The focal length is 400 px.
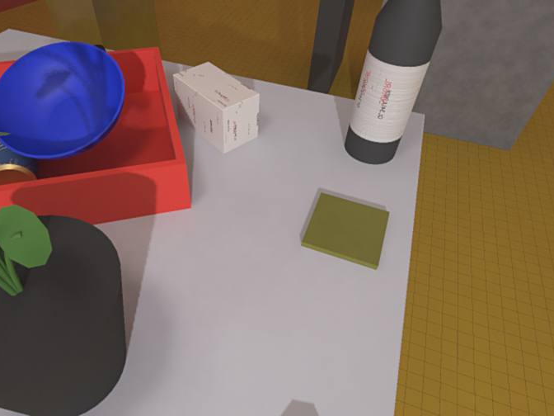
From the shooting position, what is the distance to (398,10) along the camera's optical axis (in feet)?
1.473

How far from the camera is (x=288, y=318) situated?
40.9cm

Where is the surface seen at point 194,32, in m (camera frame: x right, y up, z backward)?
(-0.535, 1.135, -2.538)

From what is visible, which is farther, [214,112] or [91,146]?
[214,112]

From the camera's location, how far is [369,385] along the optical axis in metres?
0.370

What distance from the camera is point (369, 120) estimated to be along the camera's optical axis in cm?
54.1

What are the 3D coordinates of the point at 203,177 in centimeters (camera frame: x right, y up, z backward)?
(-10.3, 4.2, -54.2)

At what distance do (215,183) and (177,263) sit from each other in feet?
0.450

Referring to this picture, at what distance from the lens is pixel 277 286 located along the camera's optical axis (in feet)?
1.423

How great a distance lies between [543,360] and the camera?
1.197m

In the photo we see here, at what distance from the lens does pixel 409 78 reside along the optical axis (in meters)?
0.491

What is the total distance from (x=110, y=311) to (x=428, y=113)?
185.6 centimetres

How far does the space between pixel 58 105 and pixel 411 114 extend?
55.1cm

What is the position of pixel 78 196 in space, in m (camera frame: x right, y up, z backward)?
(-0.224, 0.013, -0.433)

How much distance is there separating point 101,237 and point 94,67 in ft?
1.072

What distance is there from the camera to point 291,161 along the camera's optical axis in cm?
57.9

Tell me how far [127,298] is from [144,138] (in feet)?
0.895

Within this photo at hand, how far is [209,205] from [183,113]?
0.190 metres

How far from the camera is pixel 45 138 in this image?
1.667 feet
